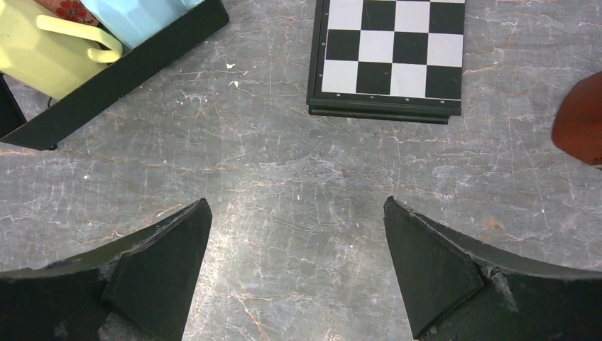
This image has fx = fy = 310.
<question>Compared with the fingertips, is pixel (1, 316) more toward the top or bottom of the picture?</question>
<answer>bottom</answer>
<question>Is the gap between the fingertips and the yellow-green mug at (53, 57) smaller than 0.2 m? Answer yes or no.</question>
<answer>no</answer>
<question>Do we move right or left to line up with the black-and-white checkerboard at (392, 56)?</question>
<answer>right</answer>
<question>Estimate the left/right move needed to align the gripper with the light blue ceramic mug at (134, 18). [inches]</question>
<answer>left by 6.1 in</answer>
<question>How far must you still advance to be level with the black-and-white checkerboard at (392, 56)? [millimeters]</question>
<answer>~216 mm</answer>
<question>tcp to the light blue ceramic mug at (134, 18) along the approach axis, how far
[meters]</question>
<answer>~0.216 m</answer>
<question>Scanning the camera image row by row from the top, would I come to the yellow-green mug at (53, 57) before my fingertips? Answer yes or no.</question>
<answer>yes</answer>
